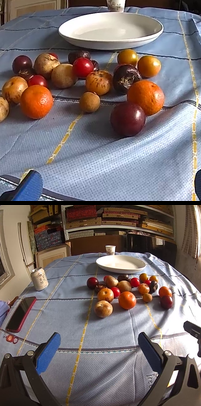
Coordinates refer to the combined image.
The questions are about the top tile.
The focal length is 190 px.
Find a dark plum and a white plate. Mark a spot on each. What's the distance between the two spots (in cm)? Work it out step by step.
Dark plum: pixel (127, 119), depth ≈ 20.4 cm
White plate: pixel (148, 37), depth ≈ 35.9 cm
Offset across the image ≈ 17.2 cm
Depth offset = 35.9 - 20.4 = 15.5 cm
Straight-line distance = √(offset across the image² + depth offset²) = √(17.2² + 15.5²) = 23.2 cm
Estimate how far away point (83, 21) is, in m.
0.49
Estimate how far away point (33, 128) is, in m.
0.23
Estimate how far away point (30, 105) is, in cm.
22.0
